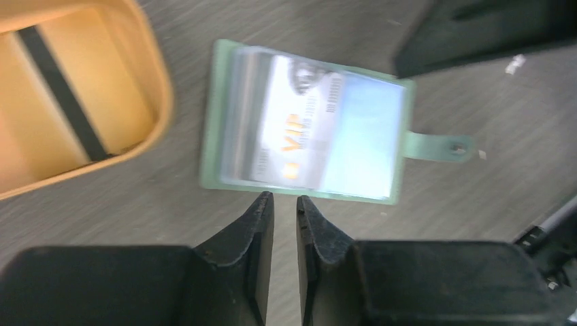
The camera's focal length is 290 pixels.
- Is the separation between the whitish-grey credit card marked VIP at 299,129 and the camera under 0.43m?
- Yes.
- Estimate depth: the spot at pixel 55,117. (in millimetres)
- Estimated at 180mm.
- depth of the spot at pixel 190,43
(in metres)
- 0.202m or so.
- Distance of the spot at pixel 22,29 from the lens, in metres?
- 0.172m or so.
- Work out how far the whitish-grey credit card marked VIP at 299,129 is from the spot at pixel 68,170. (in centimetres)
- Best guess: 15.2cm.
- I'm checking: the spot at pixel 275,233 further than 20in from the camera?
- No.
